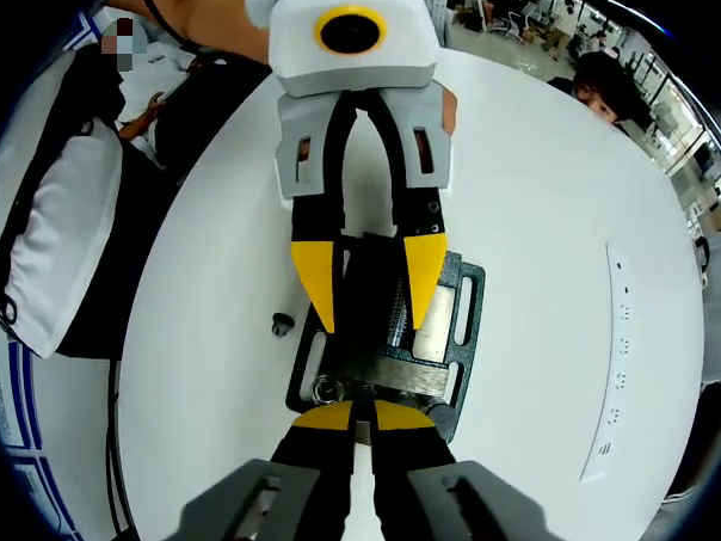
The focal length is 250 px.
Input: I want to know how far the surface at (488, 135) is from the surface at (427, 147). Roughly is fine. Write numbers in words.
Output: twenty-three centimetres
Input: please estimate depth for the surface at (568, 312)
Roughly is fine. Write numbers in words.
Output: nineteen centimetres
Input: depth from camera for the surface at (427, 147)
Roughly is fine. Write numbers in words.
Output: eleven centimetres
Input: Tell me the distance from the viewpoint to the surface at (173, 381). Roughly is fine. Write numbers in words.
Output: nineteen centimetres
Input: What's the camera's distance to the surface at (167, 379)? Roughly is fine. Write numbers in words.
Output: nineteen centimetres
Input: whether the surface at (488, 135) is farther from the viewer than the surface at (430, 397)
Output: yes
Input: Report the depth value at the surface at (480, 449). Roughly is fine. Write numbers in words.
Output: sixteen centimetres
